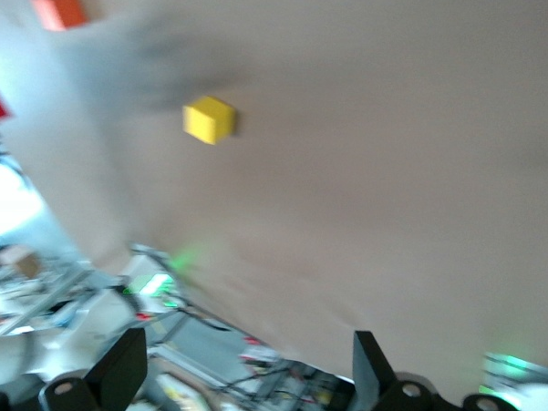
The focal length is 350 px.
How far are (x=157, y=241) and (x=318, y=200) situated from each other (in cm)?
58.1

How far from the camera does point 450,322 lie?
1.746 ft

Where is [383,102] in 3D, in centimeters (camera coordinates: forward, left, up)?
(40.2, -12.5, 11.8)

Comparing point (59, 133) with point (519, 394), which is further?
point (59, 133)

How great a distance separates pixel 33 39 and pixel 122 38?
0.309 metres

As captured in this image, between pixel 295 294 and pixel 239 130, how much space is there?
363 millimetres

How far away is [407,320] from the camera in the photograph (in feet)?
1.918

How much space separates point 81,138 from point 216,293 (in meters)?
0.519

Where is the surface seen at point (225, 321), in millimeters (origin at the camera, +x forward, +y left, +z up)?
(1017, 140, -336)

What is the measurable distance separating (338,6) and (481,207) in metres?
0.276

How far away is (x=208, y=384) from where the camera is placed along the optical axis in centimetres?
139.7

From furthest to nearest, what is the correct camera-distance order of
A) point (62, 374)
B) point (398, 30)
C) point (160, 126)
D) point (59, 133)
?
point (59, 133)
point (62, 374)
point (160, 126)
point (398, 30)

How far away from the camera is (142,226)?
959 mm

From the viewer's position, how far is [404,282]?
540 mm

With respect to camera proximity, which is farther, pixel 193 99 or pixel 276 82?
pixel 193 99

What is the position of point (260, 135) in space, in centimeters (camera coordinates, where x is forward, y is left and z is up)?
(53.6, 2.1, 10.6)

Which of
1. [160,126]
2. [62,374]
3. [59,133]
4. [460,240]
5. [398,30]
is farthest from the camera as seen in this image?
[59,133]

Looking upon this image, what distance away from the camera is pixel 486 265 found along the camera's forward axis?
1.459 feet

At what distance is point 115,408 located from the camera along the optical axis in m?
0.120

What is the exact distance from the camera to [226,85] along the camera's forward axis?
0.517 metres

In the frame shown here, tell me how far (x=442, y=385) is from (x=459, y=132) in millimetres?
495

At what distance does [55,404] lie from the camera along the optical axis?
9.9 centimetres

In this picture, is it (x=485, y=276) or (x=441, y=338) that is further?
(x=441, y=338)
